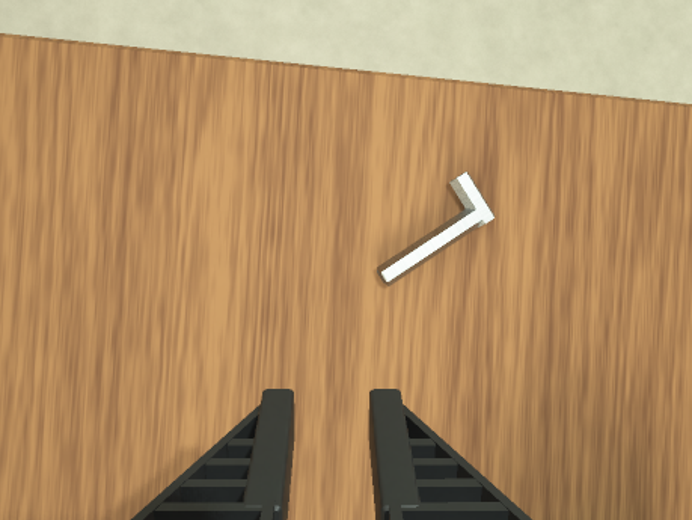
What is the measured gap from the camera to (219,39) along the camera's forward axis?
113.0 cm

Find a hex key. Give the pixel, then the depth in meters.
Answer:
(440,234), 0.224 meters

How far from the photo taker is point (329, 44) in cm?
116.2

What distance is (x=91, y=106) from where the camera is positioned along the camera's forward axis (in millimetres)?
214

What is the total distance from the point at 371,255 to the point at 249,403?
0.07m

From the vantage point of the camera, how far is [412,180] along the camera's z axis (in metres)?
0.23

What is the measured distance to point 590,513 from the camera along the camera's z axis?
23.7 cm

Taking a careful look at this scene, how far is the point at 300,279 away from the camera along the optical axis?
223 millimetres

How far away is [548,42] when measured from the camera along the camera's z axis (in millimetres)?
1230

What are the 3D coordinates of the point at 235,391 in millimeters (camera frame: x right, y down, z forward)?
(-38, 45, 218)

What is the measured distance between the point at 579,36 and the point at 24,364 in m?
1.26

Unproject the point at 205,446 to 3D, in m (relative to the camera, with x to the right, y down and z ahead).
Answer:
(-0.047, 0.063, 0.216)

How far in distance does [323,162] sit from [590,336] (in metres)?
0.12

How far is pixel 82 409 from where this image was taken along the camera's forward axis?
8.26 inches

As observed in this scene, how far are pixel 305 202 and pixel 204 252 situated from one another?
0.127 feet
